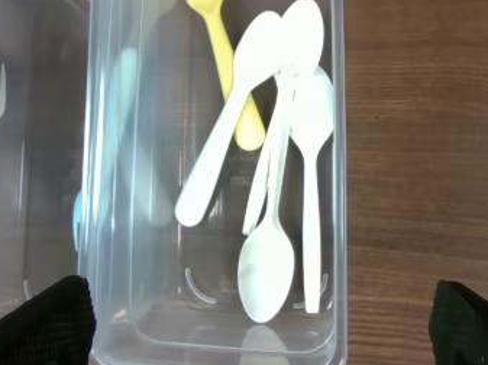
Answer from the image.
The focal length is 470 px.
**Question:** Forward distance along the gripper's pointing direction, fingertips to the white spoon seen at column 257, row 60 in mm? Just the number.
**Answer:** 243

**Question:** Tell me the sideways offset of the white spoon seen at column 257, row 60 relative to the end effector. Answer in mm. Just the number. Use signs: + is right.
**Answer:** -4

